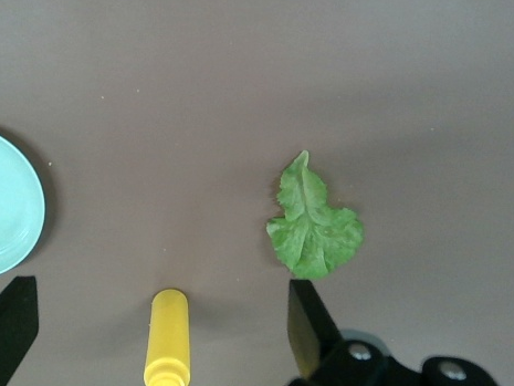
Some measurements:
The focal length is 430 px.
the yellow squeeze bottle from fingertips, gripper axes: 0.6 inches left, 8.3 inches down and 9.4 inches forward
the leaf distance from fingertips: 16.9 inches
